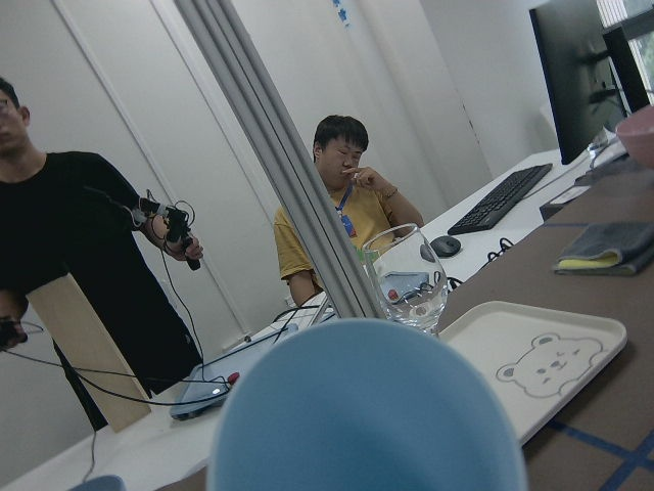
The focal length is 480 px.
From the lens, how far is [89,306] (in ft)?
3.592

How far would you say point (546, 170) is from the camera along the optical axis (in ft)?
4.002

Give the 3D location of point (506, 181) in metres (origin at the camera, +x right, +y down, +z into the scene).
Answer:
(0.487, -0.182, 1.294)

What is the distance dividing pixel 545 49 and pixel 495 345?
69.3 centimetres

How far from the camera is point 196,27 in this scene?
565mm

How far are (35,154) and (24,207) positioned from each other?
5.14 inches

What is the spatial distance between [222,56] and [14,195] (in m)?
0.797

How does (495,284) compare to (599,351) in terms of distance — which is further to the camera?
(495,284)

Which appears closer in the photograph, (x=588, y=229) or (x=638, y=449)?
(x=638, y=449)

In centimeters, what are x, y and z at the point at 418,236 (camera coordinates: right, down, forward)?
(9.2, -1.2, 48.0)

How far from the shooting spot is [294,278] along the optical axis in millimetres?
1580

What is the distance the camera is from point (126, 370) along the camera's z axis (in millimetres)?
1118

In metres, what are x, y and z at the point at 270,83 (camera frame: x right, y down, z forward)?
(-0.075, -0.214, 0.618)

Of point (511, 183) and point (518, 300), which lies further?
point (511, 183)

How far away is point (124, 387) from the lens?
111.6 centimetres

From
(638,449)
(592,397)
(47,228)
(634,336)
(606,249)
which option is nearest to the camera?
(638,449)

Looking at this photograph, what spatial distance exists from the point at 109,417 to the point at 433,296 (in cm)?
93.8

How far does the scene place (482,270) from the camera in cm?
72.6

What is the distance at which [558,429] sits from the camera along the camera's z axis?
399 millimetres

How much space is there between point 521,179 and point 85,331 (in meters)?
1.133

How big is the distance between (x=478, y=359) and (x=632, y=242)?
0.739 ft

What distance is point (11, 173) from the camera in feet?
3.603

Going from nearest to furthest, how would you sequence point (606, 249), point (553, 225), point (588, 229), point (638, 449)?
1. point (638, 449)
2. point (606, 249)
3. point (588, 229)
4. point (553, 225)
